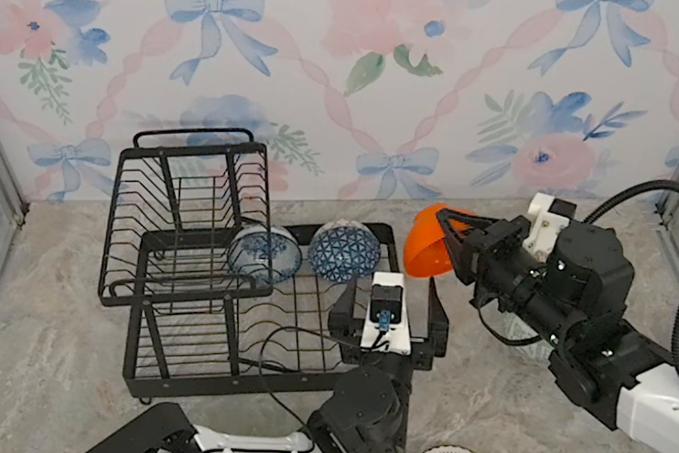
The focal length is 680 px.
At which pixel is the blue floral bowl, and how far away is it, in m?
(263, 255), 1.115 m
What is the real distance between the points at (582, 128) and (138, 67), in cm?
72.7
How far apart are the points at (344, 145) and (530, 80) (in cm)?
31.1
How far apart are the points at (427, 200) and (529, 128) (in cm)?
21.6
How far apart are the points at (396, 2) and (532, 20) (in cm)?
20.2
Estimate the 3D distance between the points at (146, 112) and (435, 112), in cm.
47.1
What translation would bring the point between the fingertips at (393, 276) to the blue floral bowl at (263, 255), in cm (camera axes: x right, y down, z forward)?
-17.1, -3.5, 32.4
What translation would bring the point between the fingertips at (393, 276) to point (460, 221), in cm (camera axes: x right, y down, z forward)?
7.0, -6.1, -3.2
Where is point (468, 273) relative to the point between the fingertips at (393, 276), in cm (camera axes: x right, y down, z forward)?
6.8, -0.4, -7.6
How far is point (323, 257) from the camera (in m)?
1.115
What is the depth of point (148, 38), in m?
1.009
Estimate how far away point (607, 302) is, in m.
0.595
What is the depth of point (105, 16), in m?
0.984
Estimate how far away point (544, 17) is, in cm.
98.8
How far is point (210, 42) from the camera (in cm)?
101.7
